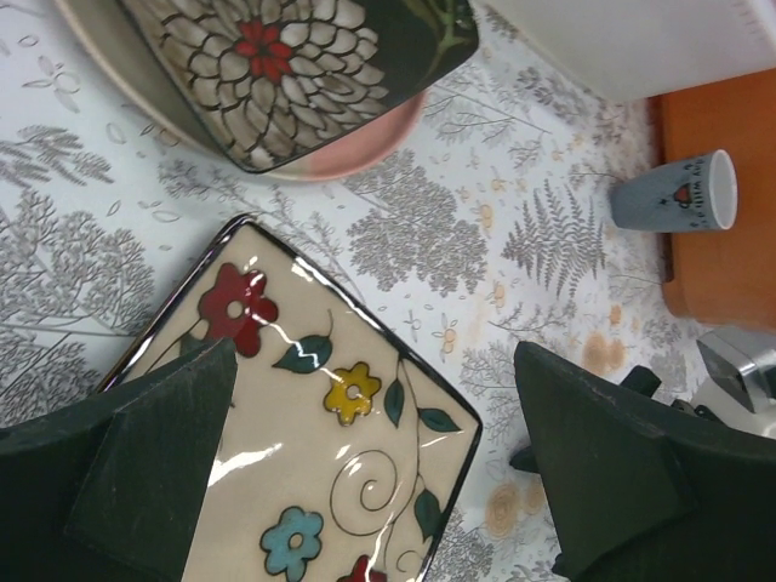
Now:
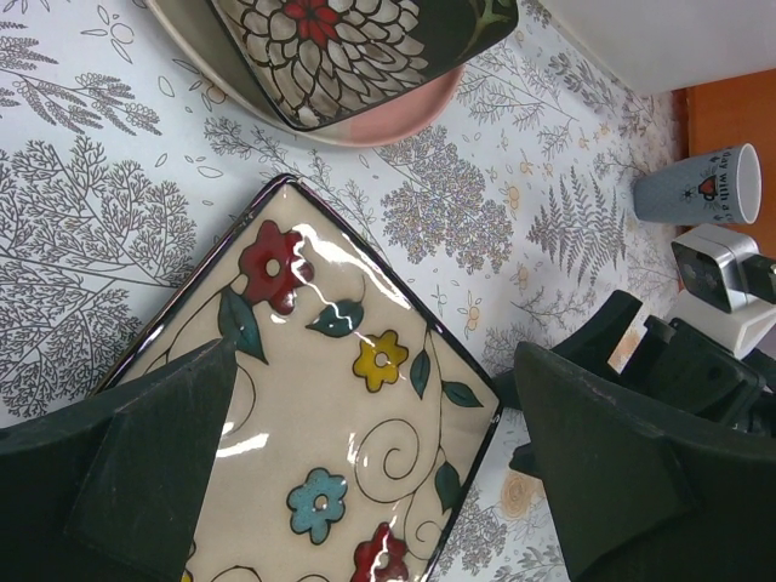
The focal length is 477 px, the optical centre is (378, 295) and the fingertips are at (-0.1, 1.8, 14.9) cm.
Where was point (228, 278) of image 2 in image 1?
[187, 324]
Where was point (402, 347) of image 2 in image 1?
[374, 377]
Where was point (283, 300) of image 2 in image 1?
[245, 341]
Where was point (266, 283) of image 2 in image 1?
[227, 325]
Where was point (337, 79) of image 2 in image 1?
[293, 115]
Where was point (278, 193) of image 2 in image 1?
[236, 234]
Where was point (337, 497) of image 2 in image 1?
[313, 534]
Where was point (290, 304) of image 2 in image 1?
[253, 346]
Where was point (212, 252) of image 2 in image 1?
[172, 295]
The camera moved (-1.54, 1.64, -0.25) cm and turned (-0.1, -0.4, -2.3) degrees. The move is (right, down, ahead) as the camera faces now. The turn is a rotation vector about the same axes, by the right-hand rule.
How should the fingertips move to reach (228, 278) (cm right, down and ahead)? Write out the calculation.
Match in image 1: (187, 324)
Lens distortion: small
With the camera's turn undone = (187, 324) rotated by (0.1, 0.4, 2.3) degrees = (190, 315)
Parallax in x = 190 - 228 = -38 px
Pixels from centre = 190 - 378 = -188 px
Depth = (focal length * move right - pixels from centre * move ahead) / parallax = (477 * (-1.54) - (-188) * (-0.25)) / (-38) = (-734.58 - 47) / (-38) = -781.58 / (-38) = 20.6 cm
Right of the camera = (x - centre x) * depth / focal length = (228 - 378) * 20.6 / 477 = -6.5 cm
Down from the camera = (y - centre y) * depth / focal length = (278 - 295) * 20.6 / 477 = -0.7 cm
From the fingertips = (right, down, depth) - fingertips = (-6.5, -0.7, 20.6) - (-0.1, 1.8, 14.9) = (-6.4, -2.5, 5.7) cm
Between the fingers? no
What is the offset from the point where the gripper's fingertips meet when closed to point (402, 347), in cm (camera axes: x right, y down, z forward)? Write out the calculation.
Match in image 1: (374, 377)
Lens distortion: small
With the camera's turn undone = (374, 377) rotated by (0.1, 0.4, 2.3) degrees = (374, 376)
Parallax in y = 376 - 347 = 29 px
Pixels from centre = 376 - 295 = 81 px
Depth = (focal length * move down - pixels from centre * move ahead) / parallax = (477 * 1.64 - 81 * (-0.25)) / 29 = (782.28 - (-20.25)) / 29 = 802.53 / 29 = 27.7 cm
Right of the camera = (x - centre x) * depth / focal length = (402 - 378) * 27.7 / 477 = 1.4 cm
Down from the camera = (y - centre y) * depth / focal length = (347 - 295) * 27.7 / 477 = 3.0 cm
From the fingertips = (right, down, depth) - fingertips = (1.4, 3.0, 27.7) - (-0.1, 1.8, 14.9) = (1.5, 1.2, 12.8) cm
Between the fingers? no
